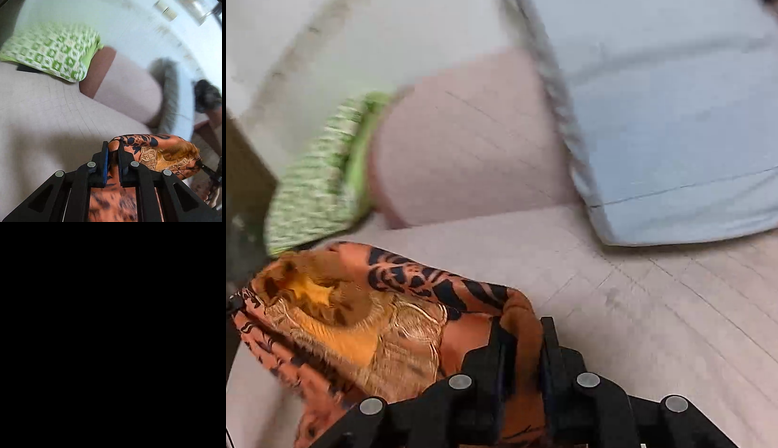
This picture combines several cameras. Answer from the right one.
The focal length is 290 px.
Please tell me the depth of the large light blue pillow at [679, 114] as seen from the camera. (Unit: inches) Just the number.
8.3
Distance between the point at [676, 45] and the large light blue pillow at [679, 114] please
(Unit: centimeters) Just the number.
7.6
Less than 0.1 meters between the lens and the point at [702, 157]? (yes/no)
no
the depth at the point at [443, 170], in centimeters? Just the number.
49.6
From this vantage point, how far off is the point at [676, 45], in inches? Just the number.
8.0
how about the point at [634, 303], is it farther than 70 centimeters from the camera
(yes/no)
no
